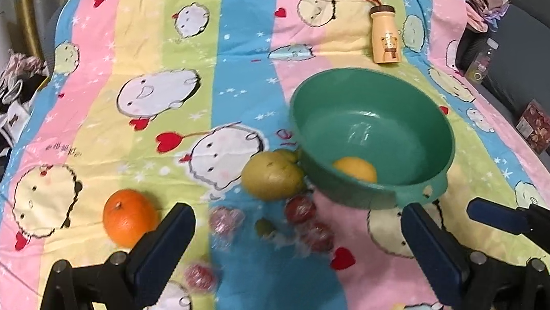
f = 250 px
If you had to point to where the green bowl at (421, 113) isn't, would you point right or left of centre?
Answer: left
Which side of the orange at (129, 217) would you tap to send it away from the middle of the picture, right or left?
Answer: right
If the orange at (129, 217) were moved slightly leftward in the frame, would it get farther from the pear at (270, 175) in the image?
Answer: yes
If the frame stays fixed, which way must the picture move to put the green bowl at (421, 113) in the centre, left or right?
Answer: left
